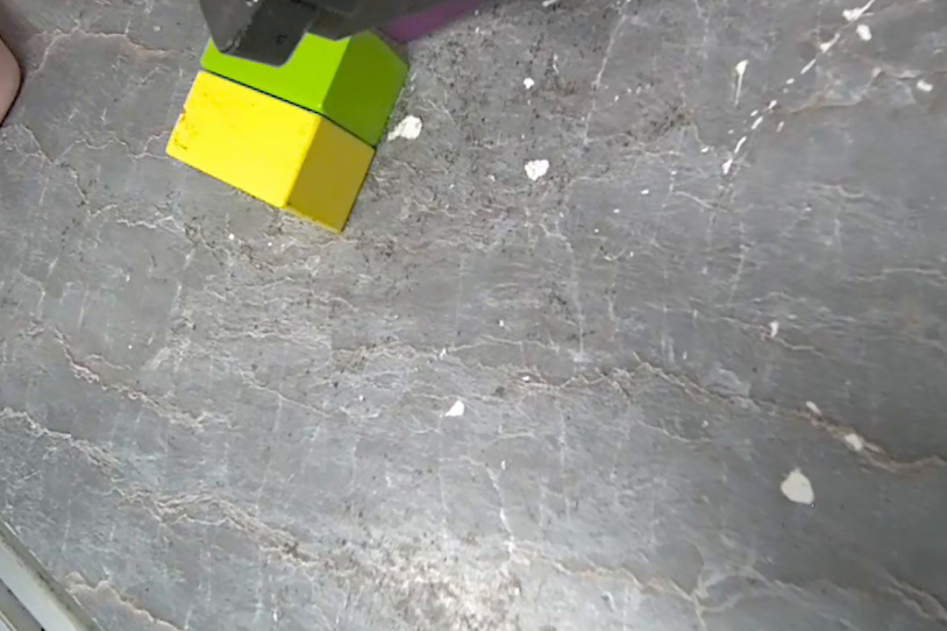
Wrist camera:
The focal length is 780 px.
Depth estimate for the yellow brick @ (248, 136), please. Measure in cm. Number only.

25

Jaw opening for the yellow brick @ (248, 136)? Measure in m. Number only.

0.03

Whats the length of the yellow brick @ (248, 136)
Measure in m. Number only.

0.06

